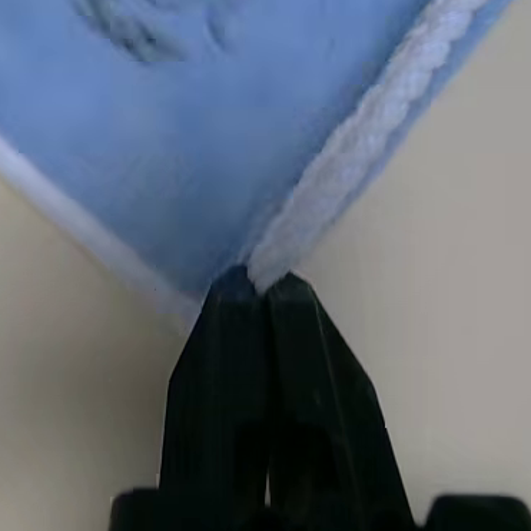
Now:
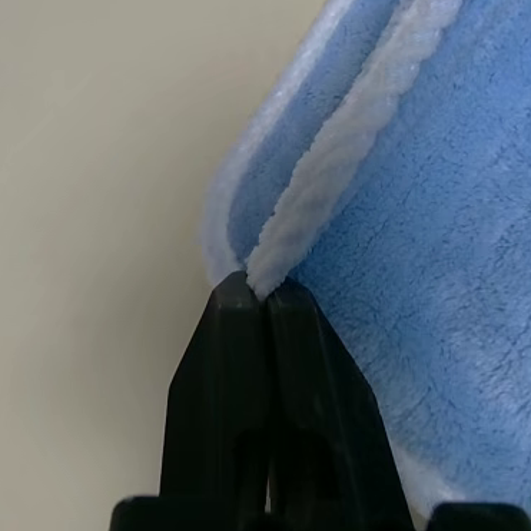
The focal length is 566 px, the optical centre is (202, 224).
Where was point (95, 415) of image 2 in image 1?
out of view
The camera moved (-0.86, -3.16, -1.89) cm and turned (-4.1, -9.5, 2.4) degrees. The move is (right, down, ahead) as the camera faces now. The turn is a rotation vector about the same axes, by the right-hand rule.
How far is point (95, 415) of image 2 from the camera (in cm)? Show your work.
Match in image 1: out of view, so can't triangulate
Estimated depth ≈ 17.5 cm
